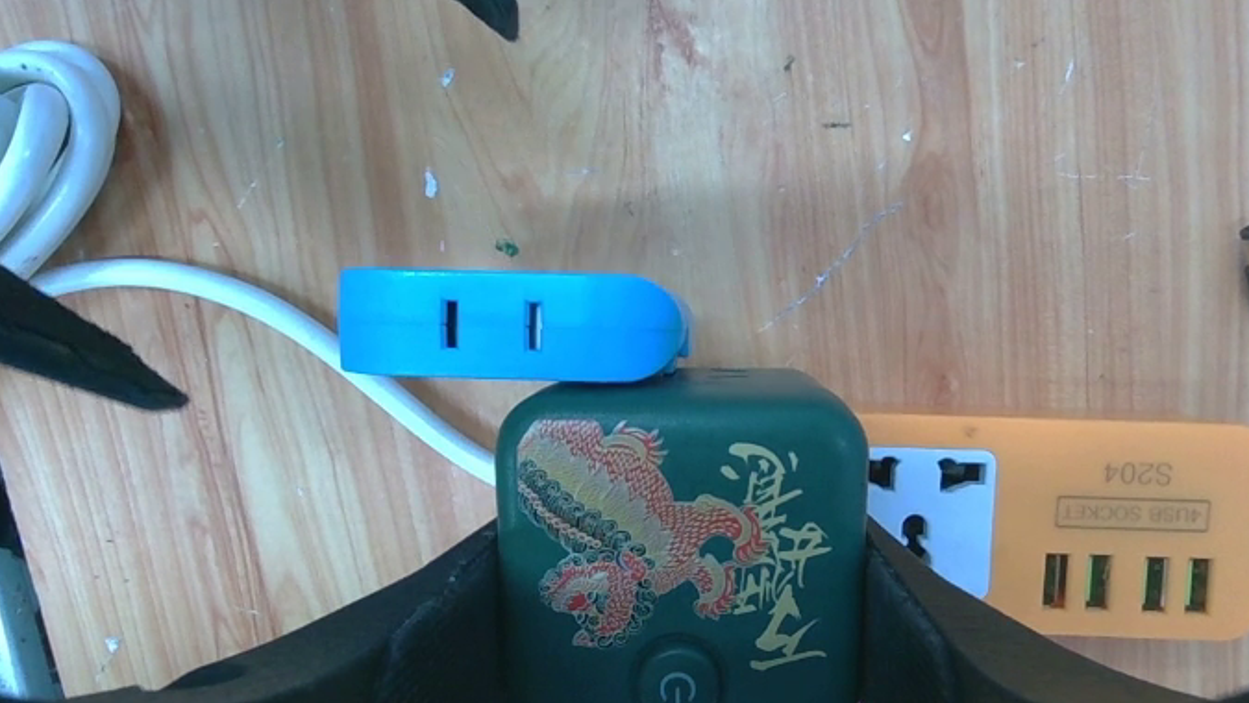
If the orange socket strip were moved to the other side of the blue adapter, which way would it travel in the picture, right or left? Answer: left
Reading this image like a line of English text, which would you reach first, the orange socket strip or the dark green cube plug? Answer: the dark green cube plug
Measuring x from the photo's centre, increasing to the left, is the blue adapter's horizontal error negative or positive? Answer: positive
Making a collage where they overlap and the real depth order is kept, which of the blue adapter or the orange socket strip goes in front? Answer: the blue adapter
